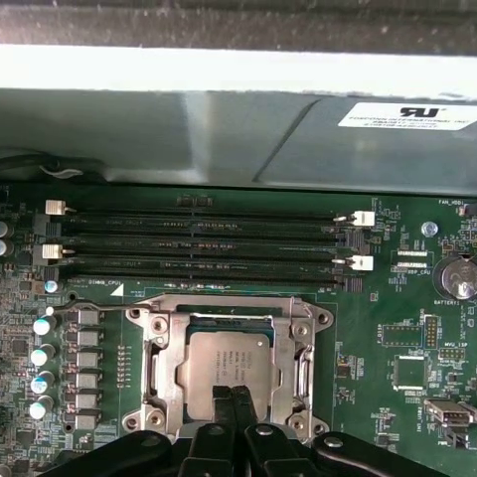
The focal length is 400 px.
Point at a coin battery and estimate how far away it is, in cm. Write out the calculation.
Location: (459, 277)
Edge pixels: (459, 257), (459, 299)
Size in the image = 299 - 257 = 42 px
Physical size ≈ 2.0 cm
Distance = focal length * physical size / size in the image = 400 * 2.0 / 42 = 19.0 cm
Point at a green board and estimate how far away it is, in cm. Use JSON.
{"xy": [378, 333], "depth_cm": 19.7}
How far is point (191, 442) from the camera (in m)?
0.102
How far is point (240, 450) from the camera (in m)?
0.105
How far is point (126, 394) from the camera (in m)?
0.197
